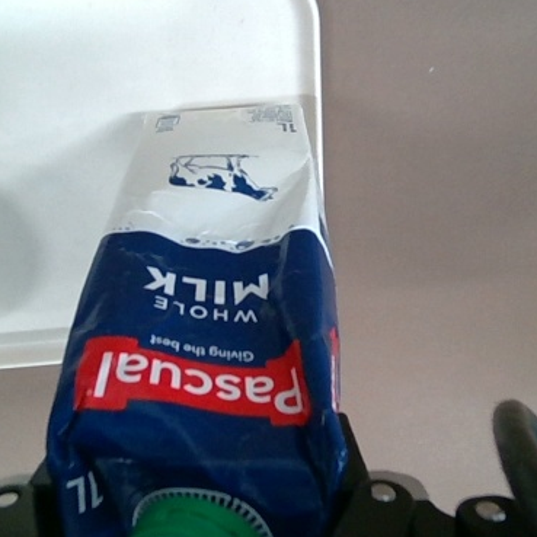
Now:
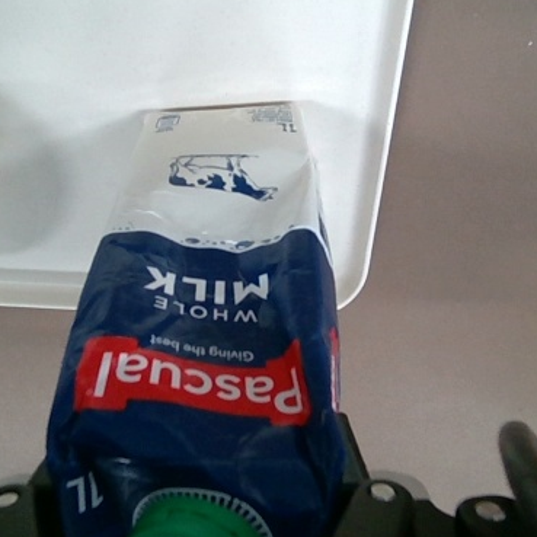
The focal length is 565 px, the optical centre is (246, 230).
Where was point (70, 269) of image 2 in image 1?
[54, 326]
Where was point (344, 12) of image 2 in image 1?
[263, 65]
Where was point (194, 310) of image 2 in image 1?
moved
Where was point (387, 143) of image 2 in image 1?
[322, 173]
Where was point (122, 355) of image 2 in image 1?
moved
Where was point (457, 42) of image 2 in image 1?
[368, 78]
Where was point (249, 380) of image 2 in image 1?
moved
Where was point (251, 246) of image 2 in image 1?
moved
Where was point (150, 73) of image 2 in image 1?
[101, 139]
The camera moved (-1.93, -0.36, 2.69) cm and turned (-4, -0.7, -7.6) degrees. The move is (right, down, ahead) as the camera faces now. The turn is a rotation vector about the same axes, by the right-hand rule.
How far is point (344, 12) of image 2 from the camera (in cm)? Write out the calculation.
Match in image 1: (263, 65)
Lens distortion: small
Without the rotation = (263, 65) rotated by (4, 0.7, 7.6) degrees = (295, 26)
Disparity in x = 295 - 344 = -49 px
Pixels from centre = 295 - 246 = 49 px
Depth = (focal length · move right - pixels from centre · move ahead) / disparity = (565 · (-1.93) - 49 · 2.69) / (-49) = (-1090.45 - 131.81) / (-49) = -1222.26 / (-49) = 24.9 cm
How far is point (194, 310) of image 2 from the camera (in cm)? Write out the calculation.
Match in image 1: it moved, so can't triangulate
Estimated depth ≈ 14.8 cm
